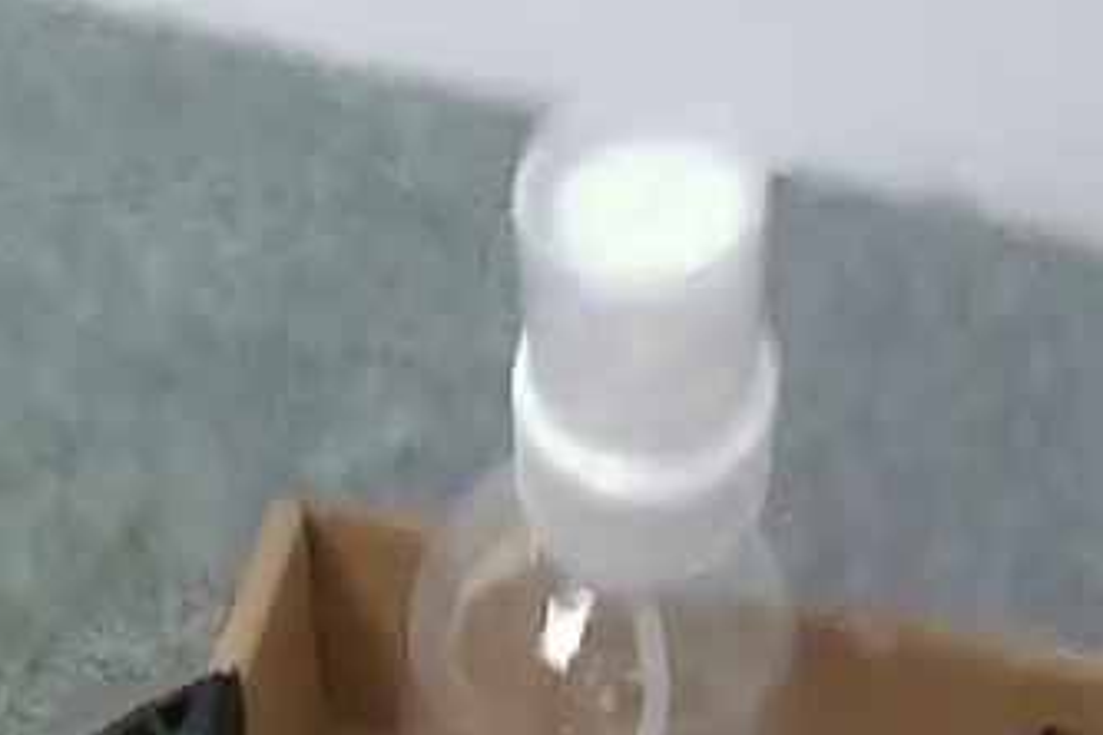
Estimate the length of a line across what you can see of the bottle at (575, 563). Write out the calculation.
True size ~ 3.8 cm
Edges: (425, 557), (779, 573)
Size in pixels = sqrt((779 - 425)**2 + (573 - 557)**2) = 354 px
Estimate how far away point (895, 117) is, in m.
0.334
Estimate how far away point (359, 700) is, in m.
0.240
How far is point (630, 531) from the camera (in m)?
0.128
